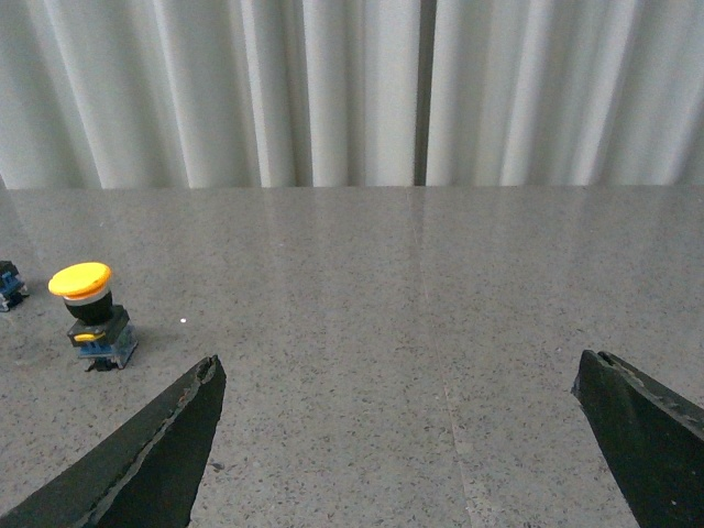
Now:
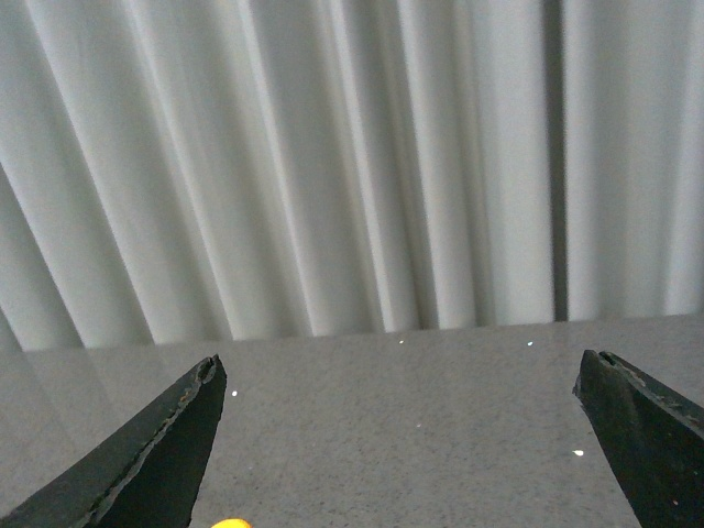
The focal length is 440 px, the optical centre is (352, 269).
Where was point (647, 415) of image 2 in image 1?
on the gripper
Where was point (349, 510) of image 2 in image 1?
[212, 295]
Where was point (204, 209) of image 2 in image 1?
[66, 32]
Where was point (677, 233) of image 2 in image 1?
[517, 115]
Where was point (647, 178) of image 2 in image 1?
[500, 60]
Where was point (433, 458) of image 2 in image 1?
[293, 263]
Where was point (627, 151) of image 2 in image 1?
[487, 31]
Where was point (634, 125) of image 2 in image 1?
[494, 6]
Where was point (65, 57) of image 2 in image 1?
out of view
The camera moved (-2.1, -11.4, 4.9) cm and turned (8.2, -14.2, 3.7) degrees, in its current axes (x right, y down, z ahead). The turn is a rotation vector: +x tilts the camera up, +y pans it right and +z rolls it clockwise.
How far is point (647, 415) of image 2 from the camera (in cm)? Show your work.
Same point in image 1: it moves with the camera, so can't triangulate
Estimated depth ≈ 7.9 cm
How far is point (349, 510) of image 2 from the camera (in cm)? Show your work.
Same point in image 1: (212, 295)
Lens distortion: small
With the camera's turn undone = (212, 295) rotated by (-8.2, 14.2, -3.7) degrees = (328, 362)
Shift in y = 362 - 510 = -148 px
Pixels from centre = 362 - 269 = 93 px
Depth = (focal length × move down - pixels from centre × move ahead) / shift = (440 × (-11.4) - 93 × 4.9) / (-148) = (-5016 - 455.7) / (-148) = -5471.7 / (-148) = 37.0 cm
